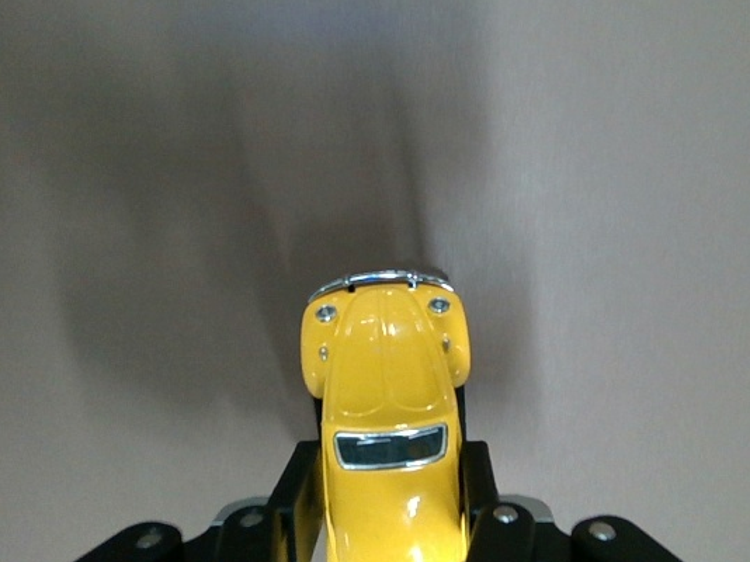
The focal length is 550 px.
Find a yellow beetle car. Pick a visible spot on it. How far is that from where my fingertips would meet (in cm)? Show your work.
Where the fingertips would meet: pixel (393, 467), depth ~ 16.4 cm
Yellow beetle car: pixel (384, 333), depth ~ 13.7 cm
Ahead = object depth - fingertip depth = 13.7 - 16.4 = -2.7 cm
Right of the fingertips ~ -0.1 cm
Down from the fingertips ~ -4.3 cm
Total distance = sqrt(ahead**2 + right**2 + down**2) = sqrt((-2.7)**2 + (-0.1)**2 + (-4.3)**2) = 5.1 cm
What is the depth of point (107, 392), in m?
0.161
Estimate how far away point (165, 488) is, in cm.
16.8
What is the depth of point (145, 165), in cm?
14.9
